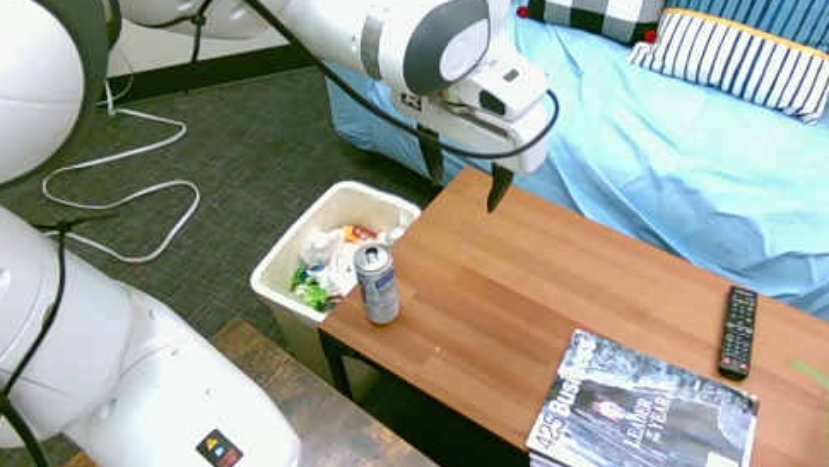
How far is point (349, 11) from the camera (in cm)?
57.9
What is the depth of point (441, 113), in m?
0.760
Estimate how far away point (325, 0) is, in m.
0.588
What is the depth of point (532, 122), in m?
0.690
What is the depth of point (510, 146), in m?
0.719
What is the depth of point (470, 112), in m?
0.730
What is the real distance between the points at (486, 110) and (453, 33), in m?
0.145
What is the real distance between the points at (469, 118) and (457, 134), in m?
0.034
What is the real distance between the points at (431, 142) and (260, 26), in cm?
44.1
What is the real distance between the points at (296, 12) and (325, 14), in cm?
20.2
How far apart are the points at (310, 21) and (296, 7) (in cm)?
20.9
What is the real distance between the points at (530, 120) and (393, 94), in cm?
18.9
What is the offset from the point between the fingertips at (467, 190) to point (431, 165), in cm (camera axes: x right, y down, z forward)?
-4.5, -3.2, -0.4
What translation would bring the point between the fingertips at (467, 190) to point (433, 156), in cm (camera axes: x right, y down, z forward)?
-4.3, -4.2, -1.7
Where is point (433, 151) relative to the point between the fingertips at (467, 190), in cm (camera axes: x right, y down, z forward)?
-4.2, -4.7, -2.4
